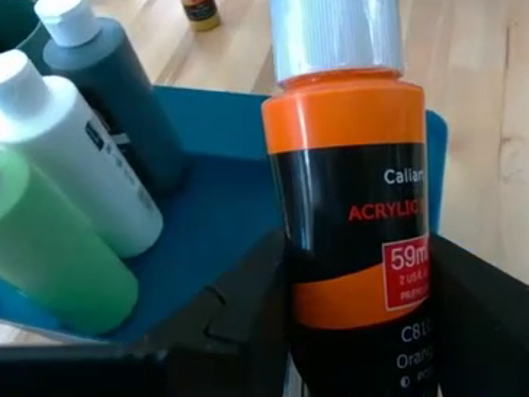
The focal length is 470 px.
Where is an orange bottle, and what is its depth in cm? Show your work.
Pixel: (346, 115)
Endpoints: (280, 194), (425, 187)
Apparent size = √((425 - 280)² + (194 - 187)²) = 145 px
Real size ≈ 2.7 cm
Depth = focal length · real size / apparent size = 470 · 2.7 / 145 = 8.8 cm
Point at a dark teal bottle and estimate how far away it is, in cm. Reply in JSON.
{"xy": [89, 54], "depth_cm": 26.9}
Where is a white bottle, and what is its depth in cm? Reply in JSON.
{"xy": [39, 119], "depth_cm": 23.8}
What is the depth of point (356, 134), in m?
0.081
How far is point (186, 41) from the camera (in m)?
0.495
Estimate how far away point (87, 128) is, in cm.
26.0
